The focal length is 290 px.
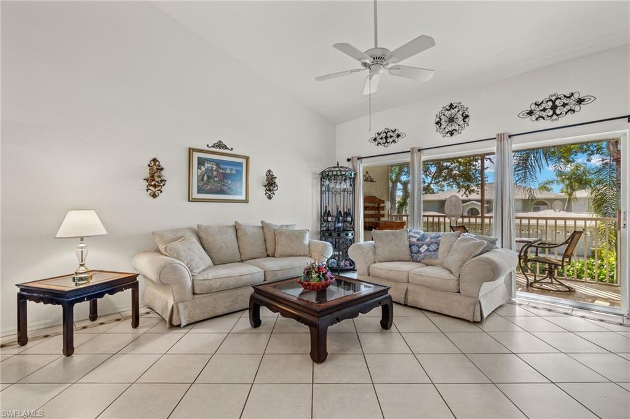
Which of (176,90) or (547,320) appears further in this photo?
(176,90)

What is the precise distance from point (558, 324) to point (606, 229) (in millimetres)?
1896

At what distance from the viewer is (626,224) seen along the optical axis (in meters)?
3.17

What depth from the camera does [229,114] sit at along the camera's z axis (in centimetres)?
443

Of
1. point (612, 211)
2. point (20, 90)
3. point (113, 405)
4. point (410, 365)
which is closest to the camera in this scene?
point (113, 405)

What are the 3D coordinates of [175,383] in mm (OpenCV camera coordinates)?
(-968, 1199, 1990)

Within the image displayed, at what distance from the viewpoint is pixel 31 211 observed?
284cm

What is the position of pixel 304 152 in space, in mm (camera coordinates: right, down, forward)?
(-206, -1085, 5520)

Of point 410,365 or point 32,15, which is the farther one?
point 32,15

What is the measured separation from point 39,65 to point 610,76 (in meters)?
6.02

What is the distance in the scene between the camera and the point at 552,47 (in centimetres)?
323

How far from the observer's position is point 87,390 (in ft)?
6.24

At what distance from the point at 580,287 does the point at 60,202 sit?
6.65 metres

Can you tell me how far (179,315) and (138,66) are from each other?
2.98 metres

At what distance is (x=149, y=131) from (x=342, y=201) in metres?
3.59

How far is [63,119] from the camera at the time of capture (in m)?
3.00

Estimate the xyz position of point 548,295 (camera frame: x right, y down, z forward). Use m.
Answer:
(3.24, 1.19, 3.99)

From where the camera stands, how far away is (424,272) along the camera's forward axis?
3.38 metres

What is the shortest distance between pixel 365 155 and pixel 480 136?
201cm

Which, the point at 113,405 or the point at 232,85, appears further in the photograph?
the point at 232,85

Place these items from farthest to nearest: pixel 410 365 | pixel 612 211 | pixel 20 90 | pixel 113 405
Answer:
pixel 612 211 → pixel 20 90 → pixel 410 365 → pixel 113 405

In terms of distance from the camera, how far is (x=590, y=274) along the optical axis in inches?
162

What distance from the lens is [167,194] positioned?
150 inches
